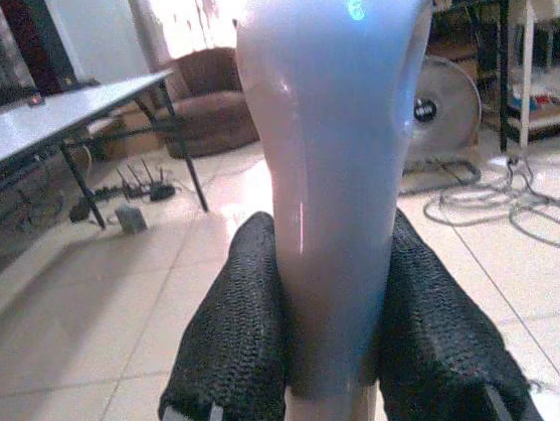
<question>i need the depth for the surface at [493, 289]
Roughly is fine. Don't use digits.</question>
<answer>one hundred seven centimetres</answer>
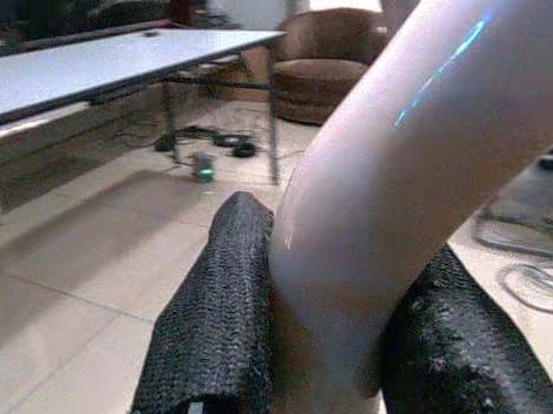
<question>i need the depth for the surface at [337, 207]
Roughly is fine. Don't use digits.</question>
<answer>six centimetres</answer>
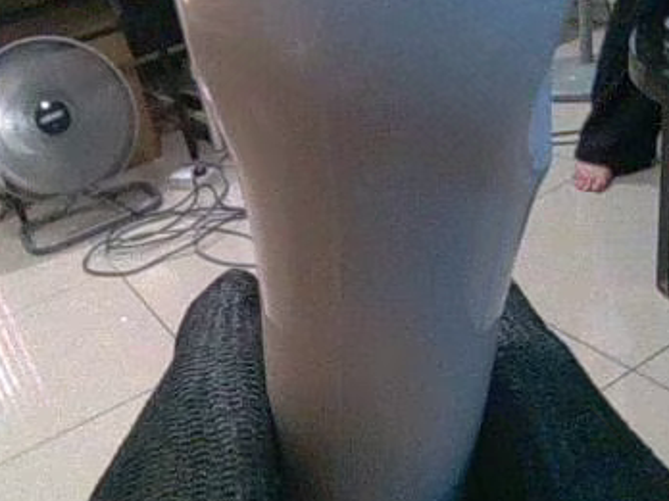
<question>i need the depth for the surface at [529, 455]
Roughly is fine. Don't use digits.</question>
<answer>six centimetres</answer>
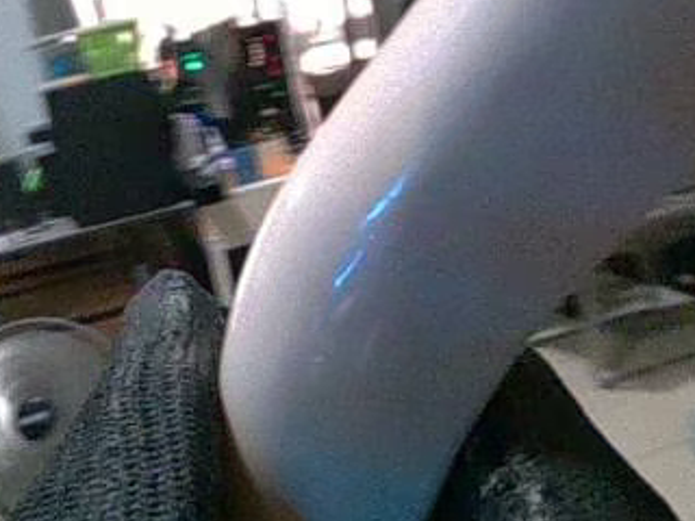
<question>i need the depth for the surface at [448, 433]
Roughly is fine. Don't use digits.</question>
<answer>seven centimetres</answer>
